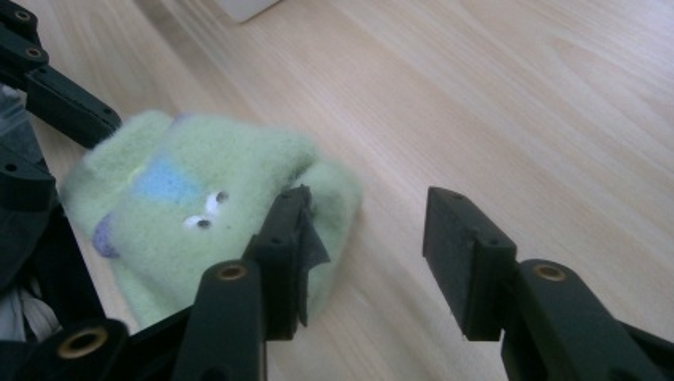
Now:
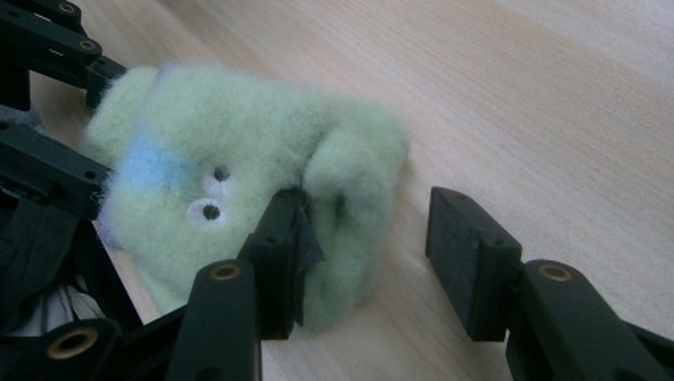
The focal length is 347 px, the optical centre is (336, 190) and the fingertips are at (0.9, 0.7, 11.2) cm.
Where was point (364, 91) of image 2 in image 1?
[334, 148]
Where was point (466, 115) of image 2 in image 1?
[412, 180]
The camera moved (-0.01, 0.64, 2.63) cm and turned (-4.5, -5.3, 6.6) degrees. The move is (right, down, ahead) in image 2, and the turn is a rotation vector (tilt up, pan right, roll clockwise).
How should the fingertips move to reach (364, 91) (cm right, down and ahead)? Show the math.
In image 1: (334, 148)
Lens distortion: small
Without the rotation = (334, 148) rotated by (4.5, 5.3, -6.6) degrees = (360, 119)
Disparity in y = 119 - 91 = 28 px
Pixels from centre = 119 - 190 = -71 px
Depth = (focal length * move down - pixels from centre * move ahead) / disparity = (347 * 0.64 - (-71) * 2.63) / 28 = (222.08 - (-186.73)) / 28 = 408.81 / 28 = 14.6 cm
Right of the camera = (x - centre x) * depth / focal length = (364 - 336) * 14.6 / 347 = 1.2 cm
Down from the camera = (y - centre y) * depth / focal length = (91 - 190) * 14.6 / 347 = -4.2 cm
Offset = (right, down, depth) - fingertips = (1.2, -4.2, 14.6) - (0.9, 0.7, 11.2) = (0.3, -4.9, 3.4) cm
Is that point where the fingertips would close? no
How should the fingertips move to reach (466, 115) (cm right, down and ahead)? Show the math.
In image 1: (412, 180)
Lens distortion: small
Without the rotation = (412, 180) rotated by (4.5, 5.3, -6.6) degrees = (444, 141)
Disparity in y = 141 - 115 = 26 px
Pixels from centre = 141 - 190 = -49 px
Depth = (focal length * move down - pixels from centre * move ahead) / disparity = (347 * 0.64 - (-49) * 2.63) / 26 = (222.08 - (-128.87)) / 26 = 350.95 / 26 = 13.5 cm
Right of the camera = (x - centre x) * depth / focal length = (466 - 336) * 13.5 / 347 = 5.1 cm
Down from the camera = (y - centre y) * depth / focal length = (115 - 190) * 13.5 / 347 = -2.9 cm
Offset = (right, down, depth) - fingertips = (5.1, -2.9, 13.5) - (0.9, 0.7, 11.2) = (4.2, -3.6, 2.3) cm
Is that point where the fingertips would close? no
